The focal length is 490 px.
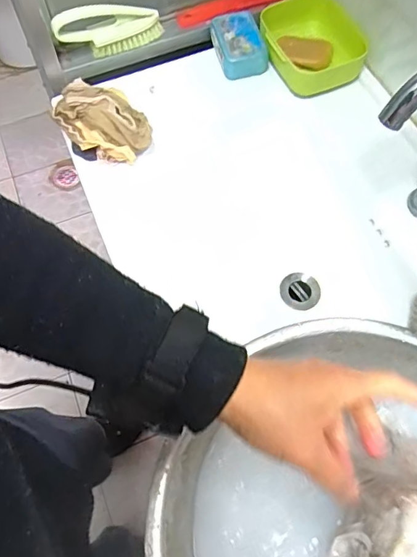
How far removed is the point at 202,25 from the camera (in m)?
0.80

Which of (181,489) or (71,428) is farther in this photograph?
(71,428)

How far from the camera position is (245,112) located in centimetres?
78.4

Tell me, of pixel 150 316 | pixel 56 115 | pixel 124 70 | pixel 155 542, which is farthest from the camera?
pixel 124 70

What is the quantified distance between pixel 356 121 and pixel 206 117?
23.3cm

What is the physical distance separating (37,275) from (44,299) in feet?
0.05

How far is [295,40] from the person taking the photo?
2.555 feet

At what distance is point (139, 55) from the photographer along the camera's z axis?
0.78m

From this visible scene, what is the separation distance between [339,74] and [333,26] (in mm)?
131

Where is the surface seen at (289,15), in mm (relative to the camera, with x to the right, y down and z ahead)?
(130, -422, 776)

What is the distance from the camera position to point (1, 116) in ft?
6.02

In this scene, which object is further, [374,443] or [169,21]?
[169,21]

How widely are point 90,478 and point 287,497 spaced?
1.919 feet

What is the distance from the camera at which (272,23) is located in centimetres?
77.8

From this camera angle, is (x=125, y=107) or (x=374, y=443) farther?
(x=125, y=107)

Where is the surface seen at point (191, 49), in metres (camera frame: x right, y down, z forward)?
(-0.028, -0.377, 0.796)

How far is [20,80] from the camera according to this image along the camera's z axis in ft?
6.36

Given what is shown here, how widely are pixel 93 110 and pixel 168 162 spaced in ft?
0.53

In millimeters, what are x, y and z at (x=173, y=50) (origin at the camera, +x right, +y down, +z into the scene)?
(-59, -377, 801)

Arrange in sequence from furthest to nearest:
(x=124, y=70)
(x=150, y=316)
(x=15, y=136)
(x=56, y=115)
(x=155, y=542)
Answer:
(x=15, y=136) > (x=124, y=70) > (x=56, y=115) > (x=155, y=542) > (x=150, y=316)

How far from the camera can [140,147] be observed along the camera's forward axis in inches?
27.63

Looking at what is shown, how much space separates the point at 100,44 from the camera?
0.76 meters

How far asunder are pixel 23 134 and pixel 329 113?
4.599 ft
